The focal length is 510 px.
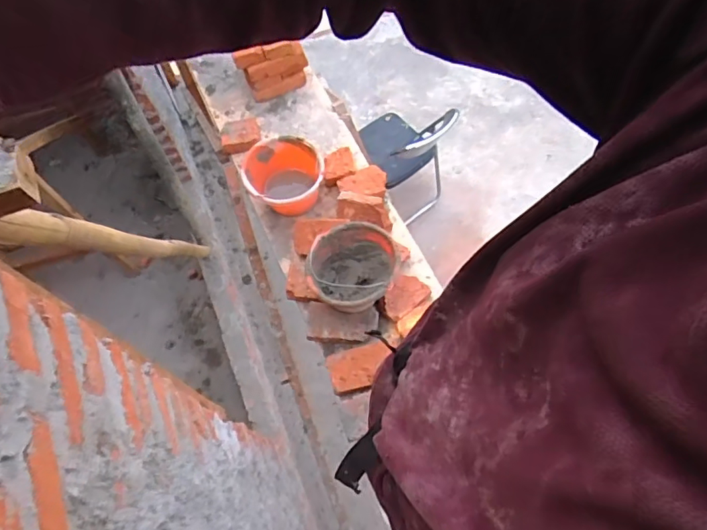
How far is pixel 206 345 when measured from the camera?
8.987ft

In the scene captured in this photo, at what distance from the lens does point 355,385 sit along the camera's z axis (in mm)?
1356

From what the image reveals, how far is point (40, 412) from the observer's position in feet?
1.698

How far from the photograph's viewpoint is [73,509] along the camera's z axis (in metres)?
0.500

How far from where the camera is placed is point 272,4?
252 millimetres

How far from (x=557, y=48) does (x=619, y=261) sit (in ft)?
0.367

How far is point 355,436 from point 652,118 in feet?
3.980

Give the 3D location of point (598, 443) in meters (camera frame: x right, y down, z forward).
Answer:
(0.088, 0.064, 0.185)

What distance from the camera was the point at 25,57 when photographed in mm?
194

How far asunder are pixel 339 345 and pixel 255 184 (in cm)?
61.6

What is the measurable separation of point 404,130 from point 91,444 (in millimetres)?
2325

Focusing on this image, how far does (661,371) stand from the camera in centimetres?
17.3

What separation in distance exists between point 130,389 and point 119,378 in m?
0.038

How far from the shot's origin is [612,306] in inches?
7.68

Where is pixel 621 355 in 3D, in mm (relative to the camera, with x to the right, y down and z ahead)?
(98, 33, 187)

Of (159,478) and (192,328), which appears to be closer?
(159,478)

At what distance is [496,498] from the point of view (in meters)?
0.234

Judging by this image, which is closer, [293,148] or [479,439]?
[479,439]

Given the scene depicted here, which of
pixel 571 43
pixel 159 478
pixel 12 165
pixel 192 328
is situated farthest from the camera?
pixel 192 328

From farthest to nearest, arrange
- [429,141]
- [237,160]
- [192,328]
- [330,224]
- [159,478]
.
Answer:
1. [192,328]
2. [429,141]
3. [237,160]
4. [330,224]
5. [159,478]

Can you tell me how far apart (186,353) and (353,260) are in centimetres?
156.4

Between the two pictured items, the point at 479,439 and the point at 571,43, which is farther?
the point at 479,439

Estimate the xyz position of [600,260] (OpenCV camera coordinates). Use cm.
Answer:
(9.7, -0.2, 20.1)
